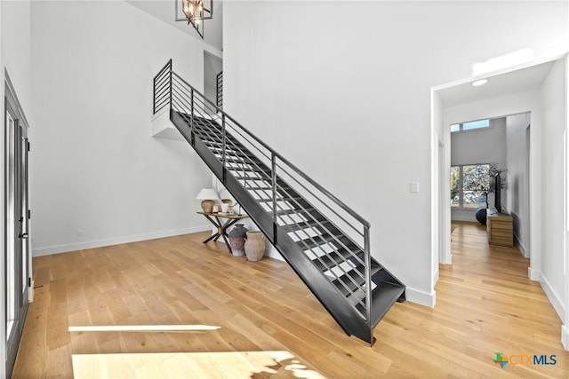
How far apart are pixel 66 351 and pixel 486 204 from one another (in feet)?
32.8

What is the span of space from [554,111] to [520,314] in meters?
2.05

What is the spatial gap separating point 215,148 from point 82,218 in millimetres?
3206

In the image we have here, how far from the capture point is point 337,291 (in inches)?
80.8

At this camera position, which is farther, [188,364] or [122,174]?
[122,174]

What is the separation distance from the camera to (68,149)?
4.54m

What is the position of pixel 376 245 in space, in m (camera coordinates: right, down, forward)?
(1.11, 0.68, 2.88)

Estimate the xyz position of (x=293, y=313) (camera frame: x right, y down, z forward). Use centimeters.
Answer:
(9, 125, 238)

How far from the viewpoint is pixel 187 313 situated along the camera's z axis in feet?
7.82

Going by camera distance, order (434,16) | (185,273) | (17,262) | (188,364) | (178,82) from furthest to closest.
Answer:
(178,82) > (185,273) > (434,16) > (17,262) > (188,364)

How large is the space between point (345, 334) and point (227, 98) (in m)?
4.58

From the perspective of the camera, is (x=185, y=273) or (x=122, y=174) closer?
(x=185, y=273)

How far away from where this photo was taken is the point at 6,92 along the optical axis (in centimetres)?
174

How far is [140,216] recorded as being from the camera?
546 cm

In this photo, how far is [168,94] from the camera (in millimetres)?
5484

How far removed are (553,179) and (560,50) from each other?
1.27m

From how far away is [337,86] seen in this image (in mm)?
3188

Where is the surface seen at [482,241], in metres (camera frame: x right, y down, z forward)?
(4.29, 1.14, 5.15)

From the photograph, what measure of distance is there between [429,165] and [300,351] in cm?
216

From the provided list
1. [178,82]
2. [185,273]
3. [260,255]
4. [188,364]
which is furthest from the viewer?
[178,82]

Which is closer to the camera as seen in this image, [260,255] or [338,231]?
[338,231]

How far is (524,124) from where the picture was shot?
396cm

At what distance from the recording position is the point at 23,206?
247 centimetres
